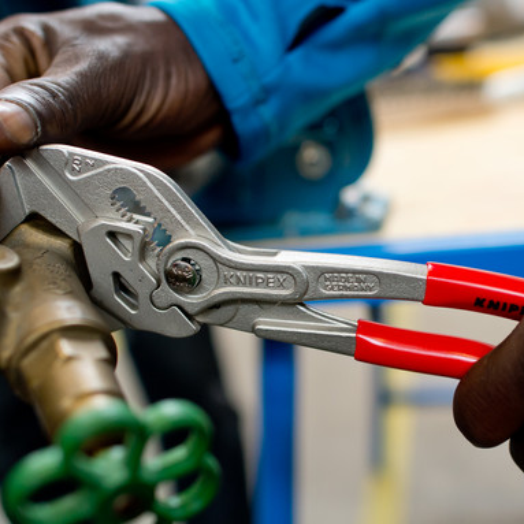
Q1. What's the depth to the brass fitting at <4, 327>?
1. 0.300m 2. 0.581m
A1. 1

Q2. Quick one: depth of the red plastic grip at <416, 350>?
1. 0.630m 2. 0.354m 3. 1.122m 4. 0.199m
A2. 2

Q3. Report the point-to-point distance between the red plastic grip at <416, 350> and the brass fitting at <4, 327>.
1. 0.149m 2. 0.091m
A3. 1

